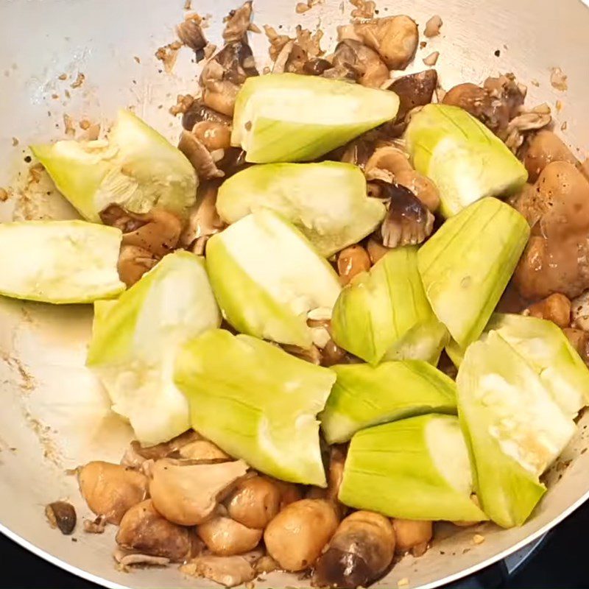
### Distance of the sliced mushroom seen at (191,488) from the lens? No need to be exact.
I'd say 459 mm.

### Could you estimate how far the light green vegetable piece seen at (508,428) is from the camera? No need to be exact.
Roughly 454 mm.

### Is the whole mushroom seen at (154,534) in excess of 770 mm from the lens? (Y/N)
N

